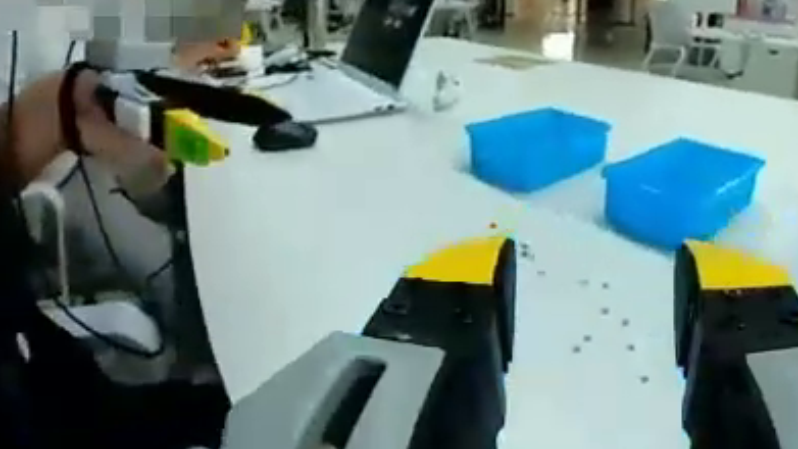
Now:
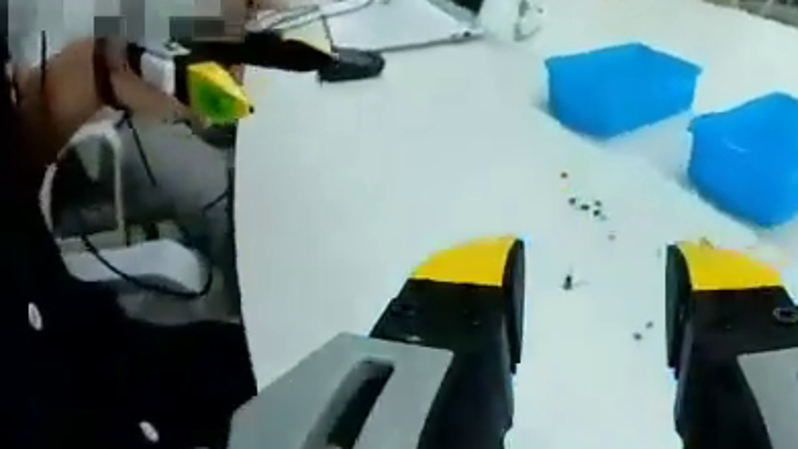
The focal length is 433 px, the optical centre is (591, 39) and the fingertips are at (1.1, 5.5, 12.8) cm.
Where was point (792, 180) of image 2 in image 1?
[702, 211]
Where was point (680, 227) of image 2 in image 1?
[603, 261]
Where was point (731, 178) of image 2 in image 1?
[646, 215]
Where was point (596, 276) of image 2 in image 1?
[533, 307]
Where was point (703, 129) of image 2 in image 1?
[615, 175]
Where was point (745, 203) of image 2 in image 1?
[659, 234]
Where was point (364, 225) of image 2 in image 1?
[313, 278]
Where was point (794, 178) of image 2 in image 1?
[704, 209]
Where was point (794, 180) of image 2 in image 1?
[704, 211]
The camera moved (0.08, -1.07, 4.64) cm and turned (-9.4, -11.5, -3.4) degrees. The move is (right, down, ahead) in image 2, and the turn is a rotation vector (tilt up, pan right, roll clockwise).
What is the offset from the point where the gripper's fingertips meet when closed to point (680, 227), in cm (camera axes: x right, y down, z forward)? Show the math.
Same point in image 1: (603, 261)
Lens distortion: too large to triangulate
Depth by eye ≈ 31.1 cm
Right of the camera ≈ 6.9 cm
Down from the camera ≈ 14.7 cm
From the fingertips = (right, down, depth) - fingertips = (6.9, 14.7, 31.1) - (1.1, 5.5, 12.8) = (5.8, 9.2, 18.3) cm
Between the fingers? no
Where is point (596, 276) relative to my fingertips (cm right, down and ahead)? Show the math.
Same point in image 1: (533, 307)
Lens distortion: too large to triangulate
Depth by eye ≈ 25.6 cm
Right of the camera ≈ 0.3 cm
Down from the camera ≈ 15.7 cm
From the fingertips = (right, down, depth) - fingertips = (0.3, 15.7, 25.6) - (1.1, 5.5, 12.8) = (-0.8, 10.2, 12.8) cm
Between the fingers? no
